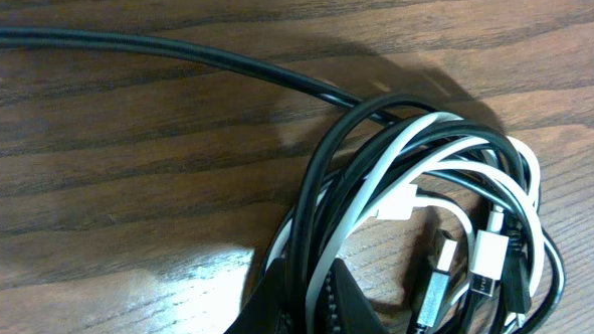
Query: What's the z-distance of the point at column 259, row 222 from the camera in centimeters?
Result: 10.7 cm.
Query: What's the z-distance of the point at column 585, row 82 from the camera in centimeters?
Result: 13.1 cm.
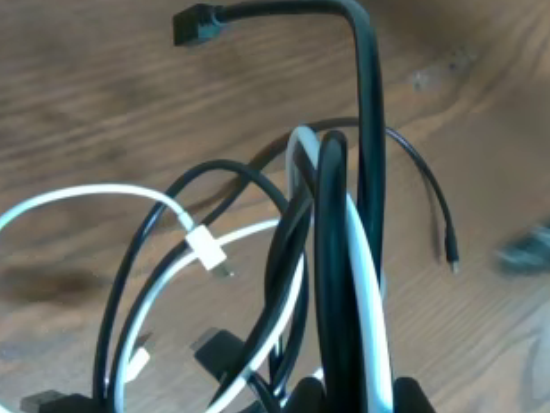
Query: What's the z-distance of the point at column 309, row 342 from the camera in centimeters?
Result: 34.2 cm.
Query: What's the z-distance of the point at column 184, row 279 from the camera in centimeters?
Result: 31.8 cm.
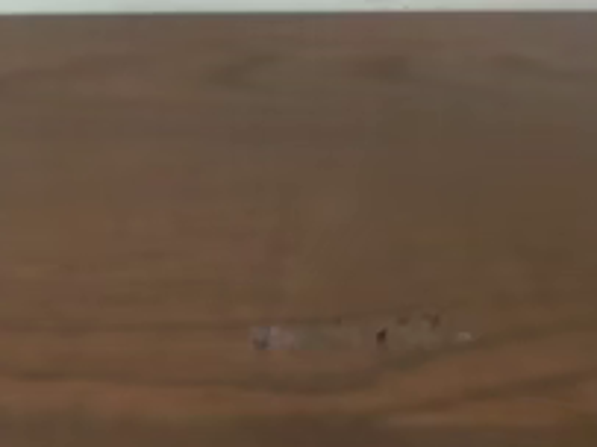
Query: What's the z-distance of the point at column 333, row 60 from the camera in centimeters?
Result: 55.8 cm.
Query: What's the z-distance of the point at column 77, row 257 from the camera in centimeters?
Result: 39.7 cm.
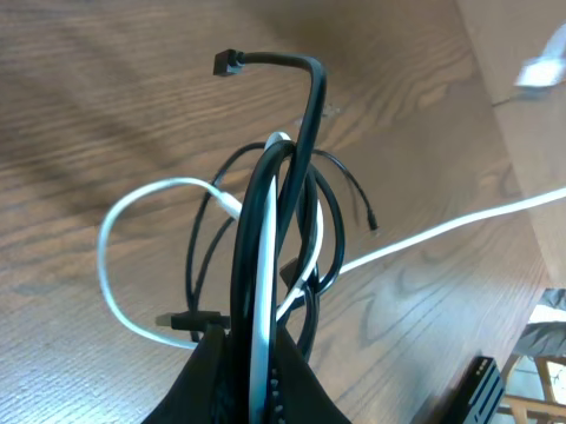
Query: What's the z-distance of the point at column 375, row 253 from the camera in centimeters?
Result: 49.1 cm.
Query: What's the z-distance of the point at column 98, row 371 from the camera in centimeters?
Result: 26.4 cm.
